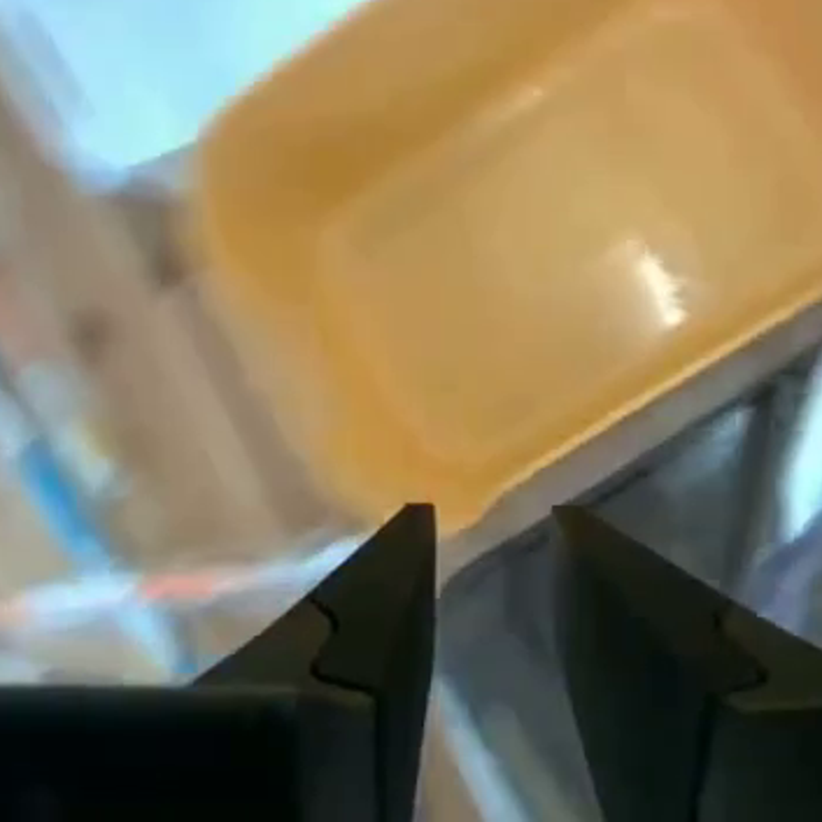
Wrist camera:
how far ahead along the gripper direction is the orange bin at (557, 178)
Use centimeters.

19.4 centimeters

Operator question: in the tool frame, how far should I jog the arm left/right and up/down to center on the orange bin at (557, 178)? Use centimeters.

3.9 centimeters right, 3.6 centimeters up

